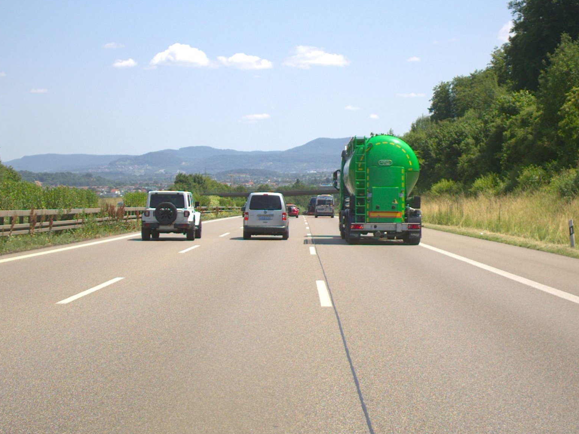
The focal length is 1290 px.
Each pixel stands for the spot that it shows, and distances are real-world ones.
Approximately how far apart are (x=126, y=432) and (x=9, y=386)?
80.4 inches

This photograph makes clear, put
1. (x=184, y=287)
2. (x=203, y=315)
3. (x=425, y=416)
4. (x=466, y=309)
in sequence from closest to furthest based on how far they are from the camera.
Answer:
1. (x=425, y=416)
2. (x=203, y=315)
3. (x=466, y=309)
4. (x=184, y=287)

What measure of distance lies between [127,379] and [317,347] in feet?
9.26

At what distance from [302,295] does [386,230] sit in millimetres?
25466

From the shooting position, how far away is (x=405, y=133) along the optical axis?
44.1m

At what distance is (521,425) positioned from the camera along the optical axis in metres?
8.55

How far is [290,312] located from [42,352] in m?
5.07

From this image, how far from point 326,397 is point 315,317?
6.50 m

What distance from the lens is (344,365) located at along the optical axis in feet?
37.7

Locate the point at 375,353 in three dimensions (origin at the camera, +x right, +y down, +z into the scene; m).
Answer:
(0.82, 1.30, 12.33)

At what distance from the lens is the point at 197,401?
30.8 ft

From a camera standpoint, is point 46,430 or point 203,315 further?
point 203,315

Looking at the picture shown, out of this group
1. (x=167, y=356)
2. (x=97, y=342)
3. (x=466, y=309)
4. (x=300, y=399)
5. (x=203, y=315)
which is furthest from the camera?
(x=466, y=309)

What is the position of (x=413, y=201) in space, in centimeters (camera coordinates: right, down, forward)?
(417, -53, 4359)

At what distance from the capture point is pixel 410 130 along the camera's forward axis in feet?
146

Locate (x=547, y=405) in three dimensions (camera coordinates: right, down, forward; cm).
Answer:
(187, 136, 939)

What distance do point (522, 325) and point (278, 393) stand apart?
6.16 metres

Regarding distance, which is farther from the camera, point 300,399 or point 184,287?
point 184,287

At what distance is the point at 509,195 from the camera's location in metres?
77.5

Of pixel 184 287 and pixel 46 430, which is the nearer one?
pixel 46 430

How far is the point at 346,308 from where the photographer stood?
17.4 meters

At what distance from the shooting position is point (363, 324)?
15170 mm

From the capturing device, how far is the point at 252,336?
1374 cm
